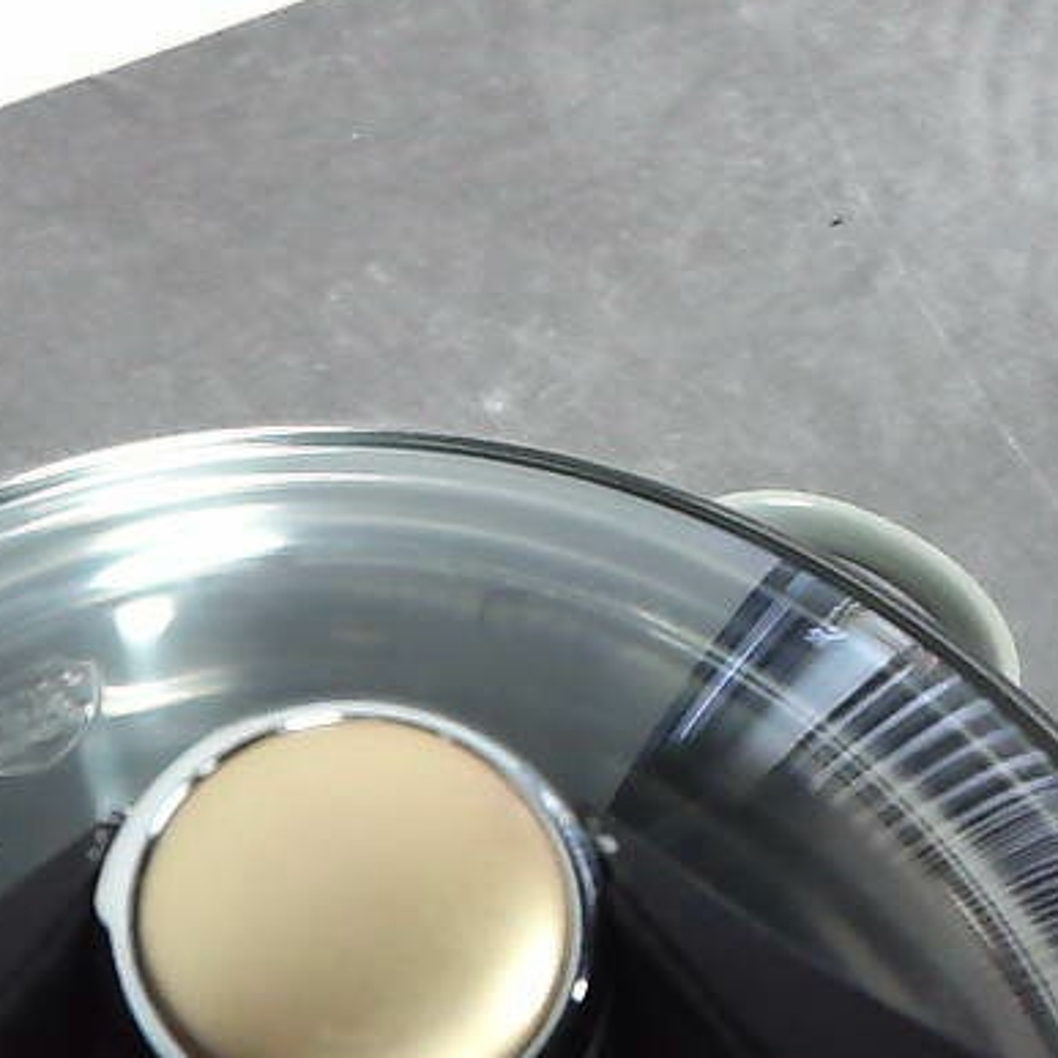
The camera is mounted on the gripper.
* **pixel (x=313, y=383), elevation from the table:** 0.000 metres
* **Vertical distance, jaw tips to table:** 0.181 metres
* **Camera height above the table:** 0.301 metres
